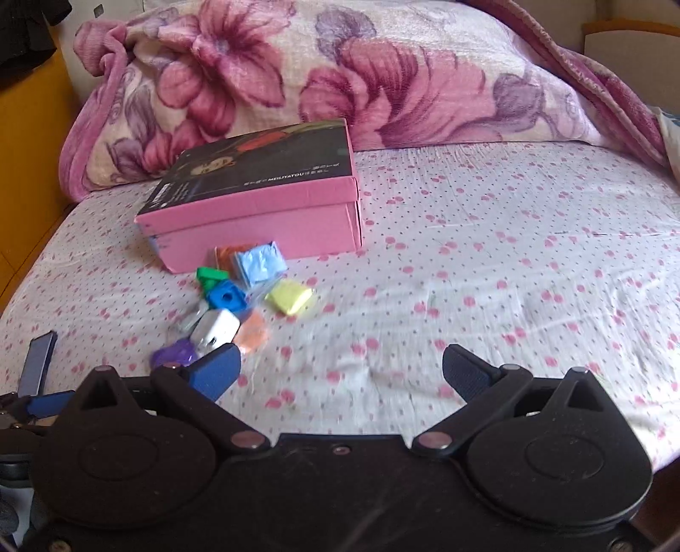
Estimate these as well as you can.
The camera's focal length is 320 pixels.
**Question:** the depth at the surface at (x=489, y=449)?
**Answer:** Roughly 51 millimetres.

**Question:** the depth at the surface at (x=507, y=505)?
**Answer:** Roughly 36 millimetres.

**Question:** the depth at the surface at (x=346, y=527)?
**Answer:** Roughly 37 millimetres.

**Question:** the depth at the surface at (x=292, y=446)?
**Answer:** Roughly 57 millimetres.

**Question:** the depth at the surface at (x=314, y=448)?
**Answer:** Roughly 57 millimetres.

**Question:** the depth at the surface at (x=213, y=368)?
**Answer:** Roughly 104 millimetres.

